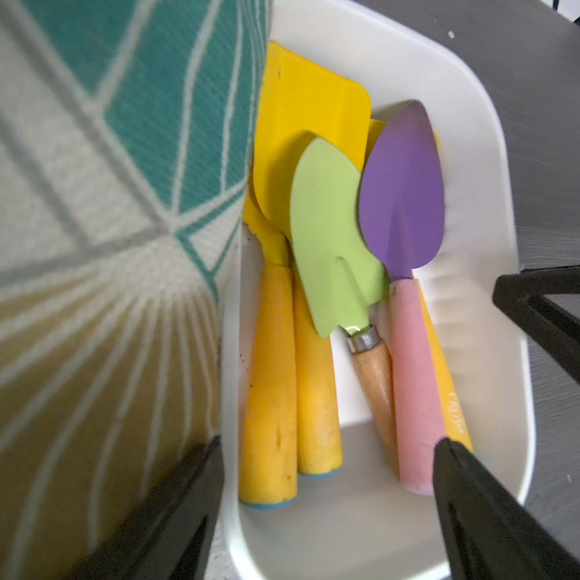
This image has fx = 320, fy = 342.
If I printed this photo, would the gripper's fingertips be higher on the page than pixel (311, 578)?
Yes.
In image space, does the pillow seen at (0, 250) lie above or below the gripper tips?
The pillow seen at (0, 250) appears above the gripper tips in the shot.
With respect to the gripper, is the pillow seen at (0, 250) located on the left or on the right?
My answer: left.
